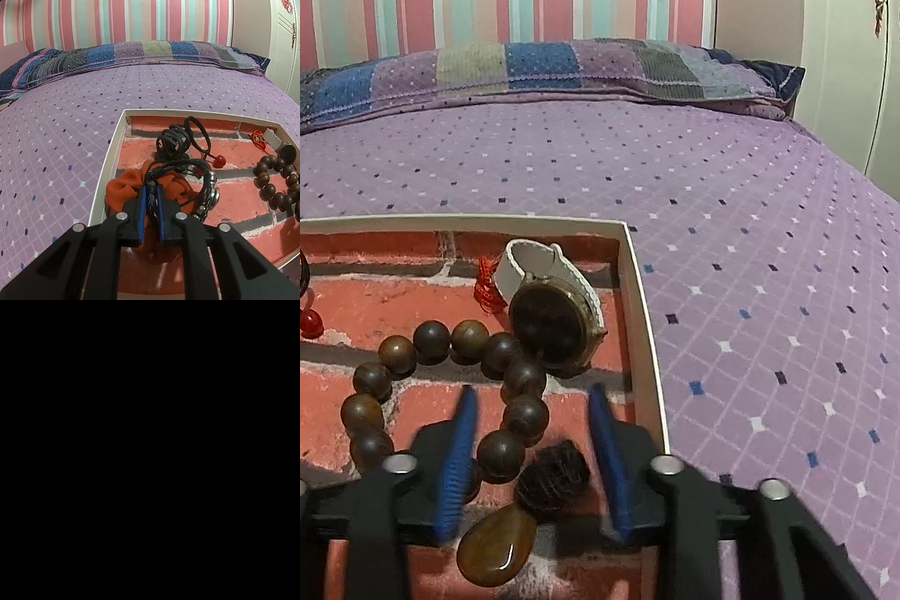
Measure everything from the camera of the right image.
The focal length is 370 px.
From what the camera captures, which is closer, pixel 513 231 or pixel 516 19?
pixel 513 231

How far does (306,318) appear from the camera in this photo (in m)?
0.166

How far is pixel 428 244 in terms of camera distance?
237 millimetres

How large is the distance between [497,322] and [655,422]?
0.109 metres

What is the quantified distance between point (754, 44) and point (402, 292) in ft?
4.437

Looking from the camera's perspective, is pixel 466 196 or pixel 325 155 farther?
pixel 325 155

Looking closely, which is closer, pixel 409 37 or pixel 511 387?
pixel 511 387

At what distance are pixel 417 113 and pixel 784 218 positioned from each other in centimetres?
73.7

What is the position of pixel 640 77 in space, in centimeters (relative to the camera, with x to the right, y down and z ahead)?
(12.1, -53.8, 78.5)

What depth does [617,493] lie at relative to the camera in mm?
69

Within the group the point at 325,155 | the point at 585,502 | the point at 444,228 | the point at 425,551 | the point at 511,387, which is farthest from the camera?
the point at 325,155

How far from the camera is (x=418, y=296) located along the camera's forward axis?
0.211m

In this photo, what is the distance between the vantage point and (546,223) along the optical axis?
23.6cm

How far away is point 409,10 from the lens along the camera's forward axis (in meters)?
0.959

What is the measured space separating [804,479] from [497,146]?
1.578 feet

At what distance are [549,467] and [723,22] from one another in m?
1.623

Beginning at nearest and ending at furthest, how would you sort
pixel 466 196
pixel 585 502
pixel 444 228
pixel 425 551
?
pixel 425 551, pixel 585 502, pixel 444 228, pixel 466 196

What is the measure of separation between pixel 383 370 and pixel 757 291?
0.779 ft

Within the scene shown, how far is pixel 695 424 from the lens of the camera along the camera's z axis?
0.539 feet

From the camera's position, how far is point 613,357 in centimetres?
19.2

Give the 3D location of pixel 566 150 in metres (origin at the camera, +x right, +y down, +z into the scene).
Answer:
(-0.037, -0.188, 0.441)

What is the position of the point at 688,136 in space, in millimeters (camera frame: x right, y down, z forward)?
(157, -267, 564)

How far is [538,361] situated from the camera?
0.546ft
